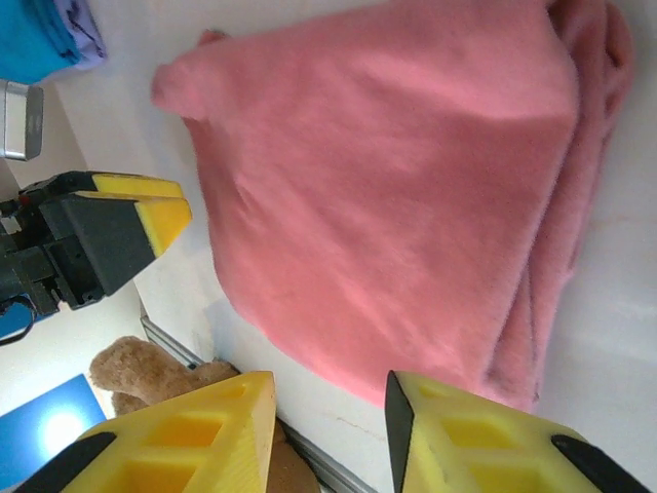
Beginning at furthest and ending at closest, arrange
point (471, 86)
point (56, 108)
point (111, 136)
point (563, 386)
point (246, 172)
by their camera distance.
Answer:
1. point (56, 108)
2. point (111, 136)
3. point (246, 172)
4. point (563, 386)
5. point (471, 86)

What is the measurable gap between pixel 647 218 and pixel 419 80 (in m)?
0.087

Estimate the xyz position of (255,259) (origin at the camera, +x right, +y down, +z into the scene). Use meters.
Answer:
(-0.047, 0.008, 0.266)

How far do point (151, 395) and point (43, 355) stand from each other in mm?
370

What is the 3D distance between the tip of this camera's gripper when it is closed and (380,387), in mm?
132

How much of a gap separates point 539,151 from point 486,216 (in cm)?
2.8

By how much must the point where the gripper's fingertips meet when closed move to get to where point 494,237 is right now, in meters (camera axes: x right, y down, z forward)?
(0.059, -0.037, 0.050)

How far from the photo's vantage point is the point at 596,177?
135 mm

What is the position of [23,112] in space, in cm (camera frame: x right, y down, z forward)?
(-16.7, -7.4, 21.9)

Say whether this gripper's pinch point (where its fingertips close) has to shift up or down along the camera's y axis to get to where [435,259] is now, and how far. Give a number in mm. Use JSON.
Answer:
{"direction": "up", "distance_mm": 28}

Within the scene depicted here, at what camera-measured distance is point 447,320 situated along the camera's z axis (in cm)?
17.0

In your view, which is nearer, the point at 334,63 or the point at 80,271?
the point at 334,63

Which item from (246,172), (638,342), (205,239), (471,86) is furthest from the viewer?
(205,239)

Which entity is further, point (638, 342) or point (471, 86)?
point (638, 342)

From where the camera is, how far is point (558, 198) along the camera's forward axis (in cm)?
13.7

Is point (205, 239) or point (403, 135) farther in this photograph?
point (205, 239)

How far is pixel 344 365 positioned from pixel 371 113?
14.3 cm

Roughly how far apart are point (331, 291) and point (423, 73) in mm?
123

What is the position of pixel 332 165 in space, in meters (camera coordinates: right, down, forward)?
(0.003, -0.037, 0.183)

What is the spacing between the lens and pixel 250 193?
23.9cm

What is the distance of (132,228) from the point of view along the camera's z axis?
228 mm

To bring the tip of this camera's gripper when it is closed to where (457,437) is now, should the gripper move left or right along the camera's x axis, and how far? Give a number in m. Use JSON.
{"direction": "right", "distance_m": 0.022}

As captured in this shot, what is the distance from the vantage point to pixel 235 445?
0.200ft

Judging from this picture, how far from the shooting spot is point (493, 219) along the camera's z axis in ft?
0.466

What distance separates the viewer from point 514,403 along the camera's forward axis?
17.1cm

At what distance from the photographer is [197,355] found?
1.962ft

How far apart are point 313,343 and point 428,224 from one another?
123 mm
